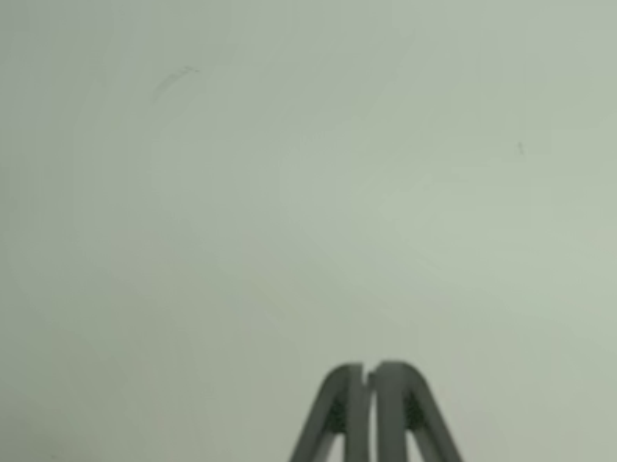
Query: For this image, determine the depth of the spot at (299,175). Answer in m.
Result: It's 0.572 m away.
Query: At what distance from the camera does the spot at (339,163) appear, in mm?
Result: 565 mm.
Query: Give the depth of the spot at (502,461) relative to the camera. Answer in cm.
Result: Approximately 68.7 cm.
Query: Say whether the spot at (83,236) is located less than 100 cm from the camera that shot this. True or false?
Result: true
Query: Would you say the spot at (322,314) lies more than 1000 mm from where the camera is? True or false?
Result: false
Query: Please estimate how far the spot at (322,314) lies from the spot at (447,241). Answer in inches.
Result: That's roughly 4.7 in.
